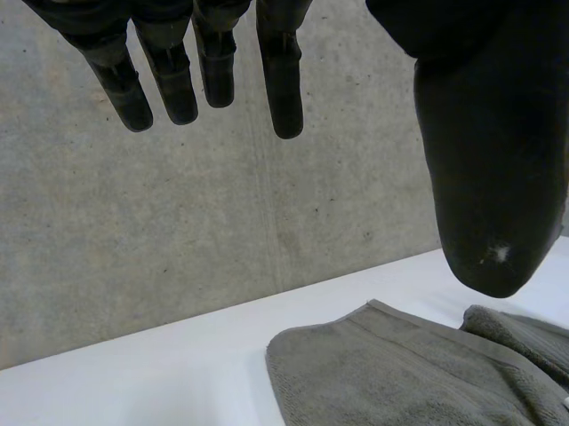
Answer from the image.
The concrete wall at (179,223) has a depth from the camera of 62.8 cm.
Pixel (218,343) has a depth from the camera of 56.9 cm.
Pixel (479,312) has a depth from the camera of 48.1 cm.
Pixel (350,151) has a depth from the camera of 71.9 cm.
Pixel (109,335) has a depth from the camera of 61.6 cm.
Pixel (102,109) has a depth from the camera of 56.0 cm.
